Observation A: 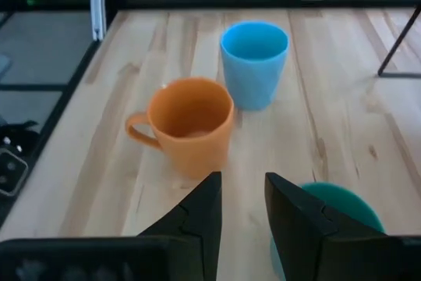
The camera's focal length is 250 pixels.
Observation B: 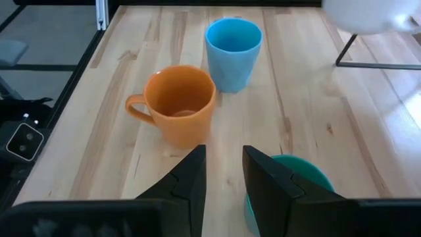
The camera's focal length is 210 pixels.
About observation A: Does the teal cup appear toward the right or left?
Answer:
Right.
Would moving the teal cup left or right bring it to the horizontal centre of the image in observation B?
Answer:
Left.
